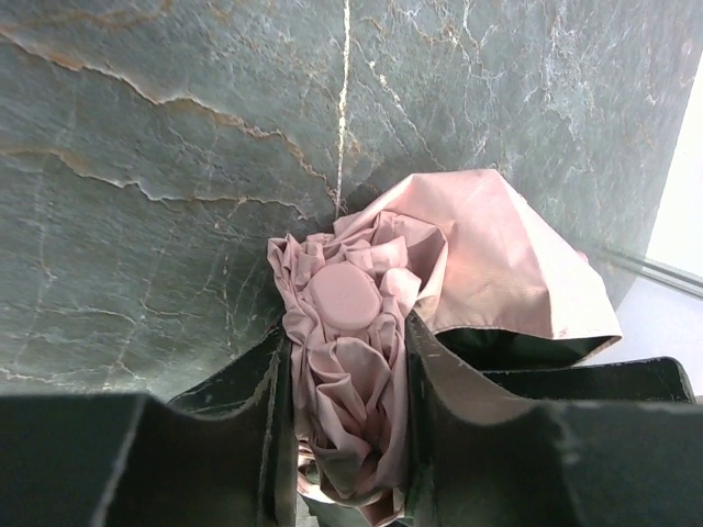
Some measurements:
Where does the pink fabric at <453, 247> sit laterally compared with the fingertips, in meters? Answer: right: 0.033 m
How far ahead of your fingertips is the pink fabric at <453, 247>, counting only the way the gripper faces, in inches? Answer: about 0.5 in
